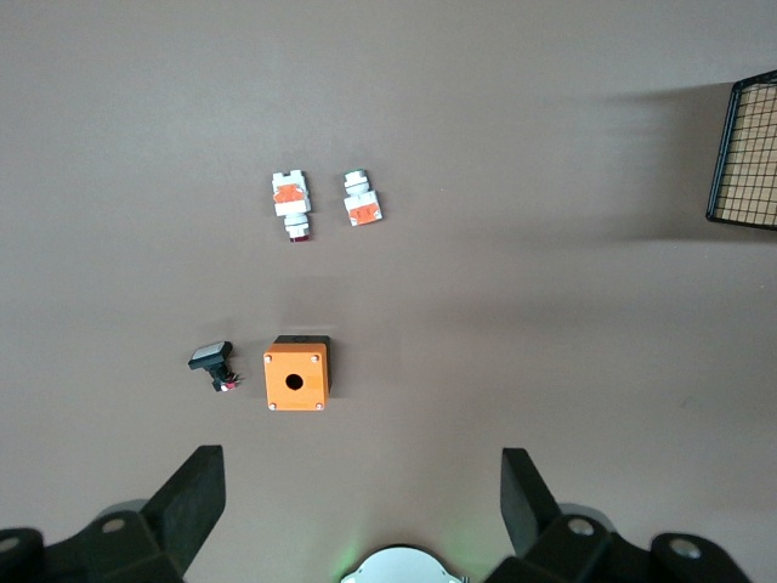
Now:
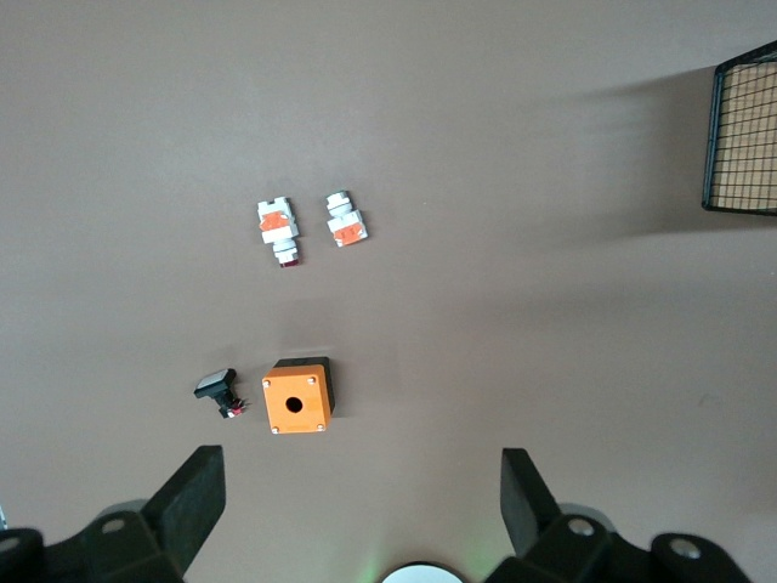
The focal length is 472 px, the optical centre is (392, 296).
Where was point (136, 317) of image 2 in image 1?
[132, 282]
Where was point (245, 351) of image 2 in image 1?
[244, 325]
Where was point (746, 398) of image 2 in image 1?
[725, 403]
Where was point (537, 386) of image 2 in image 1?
[533, 379]
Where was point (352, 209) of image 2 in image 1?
[369, 189]
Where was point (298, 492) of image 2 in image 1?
[285, 470]
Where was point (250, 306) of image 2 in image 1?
[254, 279]
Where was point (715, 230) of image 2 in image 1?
[715, 240]
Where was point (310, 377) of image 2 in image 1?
[313, 355]
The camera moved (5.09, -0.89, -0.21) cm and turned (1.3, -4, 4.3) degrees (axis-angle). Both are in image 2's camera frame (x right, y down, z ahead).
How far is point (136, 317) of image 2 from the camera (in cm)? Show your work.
Match in image 1: (132, 282)
Lens distortion: small
Corrected for the turn = (132, 282) rotated by (-1.3, 4, -4.3) degrees = (173, 311)
Shift in x = 173 - 136 = 37 px
Pixels from centre = 173 - 392 = -219 px
Depth = (focal length · move right - pixels from centre · move ahead) / shift = (472 · 5.09 - (-219) · (-0.21)) / 37 = (2402.48 - 45.99) / 37 = 2356.49 / 37 = 63.7 cm
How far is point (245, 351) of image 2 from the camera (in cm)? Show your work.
Match in image 1: (244, 325)
Lens distortion: small
Corrected for the turn = (244, 325) rotated by (-1.3, 4, -4.3) degrees = (282, 345)
Shift in x = 282 - 245 = 37 px
Pixels from centre = 282 - 392 = -110 px
Depth = (focal length · move right - pixels from centre · move ahead) / shift = (472 · 5.09 - (-110) · (-0.21)) / 37 = (2402.48 - 23.1) / 37 = 2379.38 / 37 = 64.3 cm
